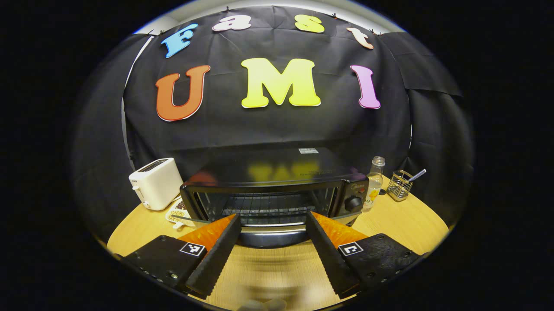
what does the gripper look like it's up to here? it seems to be facing an oven on the table, maybe about to use it.
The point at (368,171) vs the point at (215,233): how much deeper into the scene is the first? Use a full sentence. Relative to the camera, the point at (368,171) is deeper than the point at (215,233) by 519 millimetres.
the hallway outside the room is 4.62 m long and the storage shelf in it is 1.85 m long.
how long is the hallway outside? 4.62 m
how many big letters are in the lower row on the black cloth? three letters
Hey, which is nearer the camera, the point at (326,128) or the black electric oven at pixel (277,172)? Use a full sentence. Out of the point at (326,128) and the black electric oven at pixel (277,172), closest to the camera is the black electric oven at pixel (277,172).
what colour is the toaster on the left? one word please white
